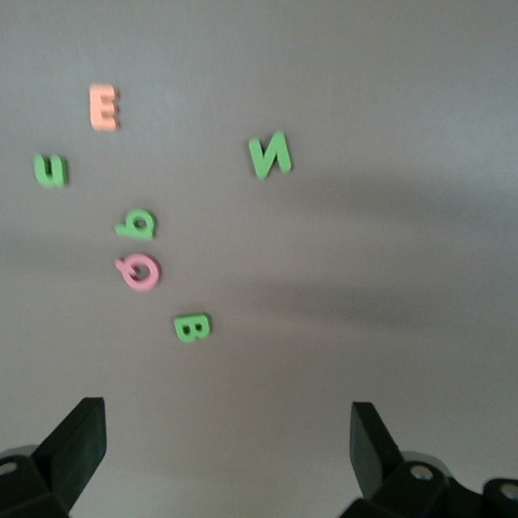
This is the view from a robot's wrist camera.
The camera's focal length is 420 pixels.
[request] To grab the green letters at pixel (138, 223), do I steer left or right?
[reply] Left, as far as I can tell.
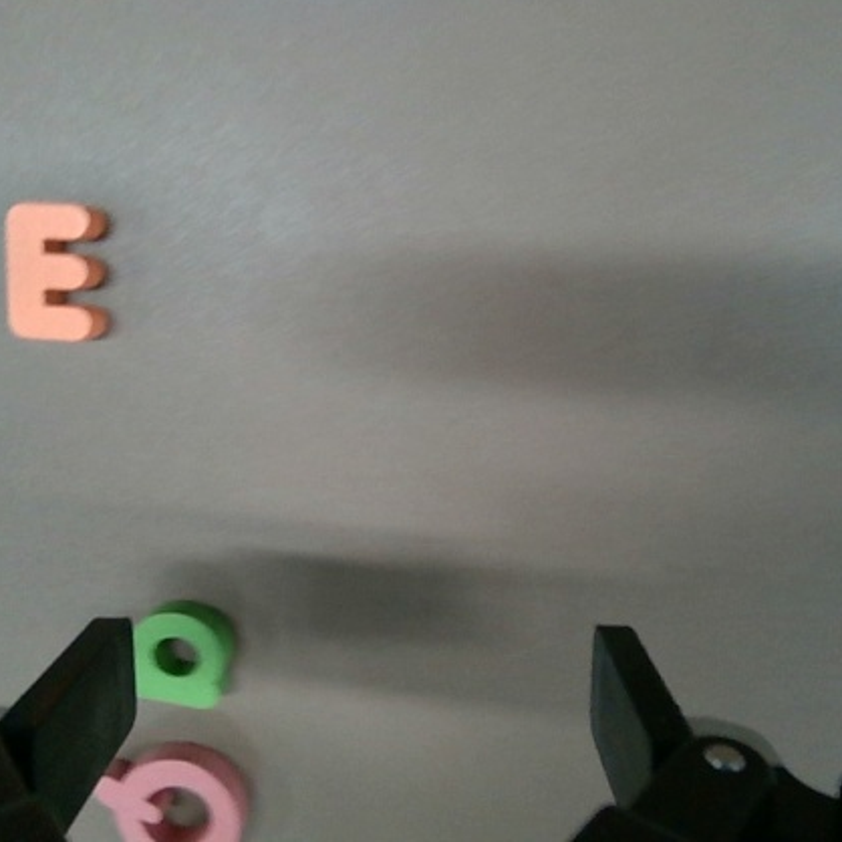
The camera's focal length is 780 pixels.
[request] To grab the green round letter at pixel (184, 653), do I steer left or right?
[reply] Left, as far as I can tell.
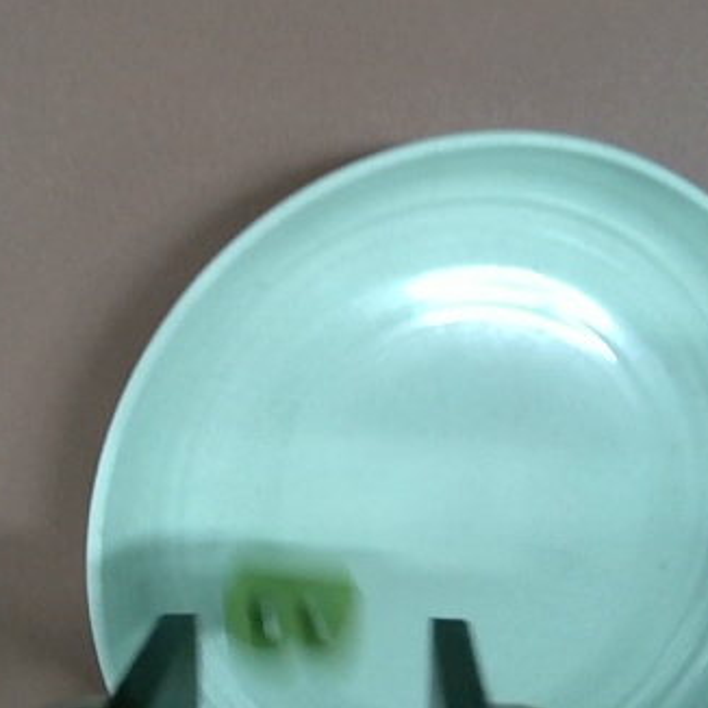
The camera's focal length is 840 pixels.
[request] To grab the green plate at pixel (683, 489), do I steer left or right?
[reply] Right, as far as I can tell.
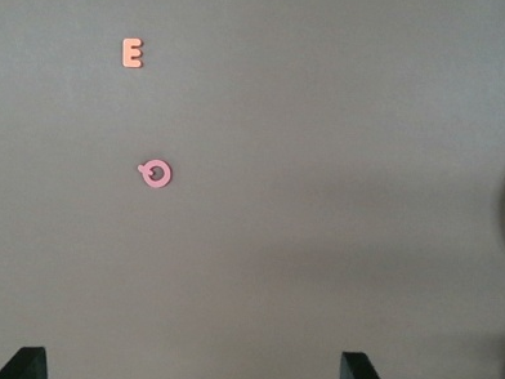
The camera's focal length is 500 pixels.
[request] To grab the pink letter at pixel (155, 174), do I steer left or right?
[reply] Left, as far as I can tell.
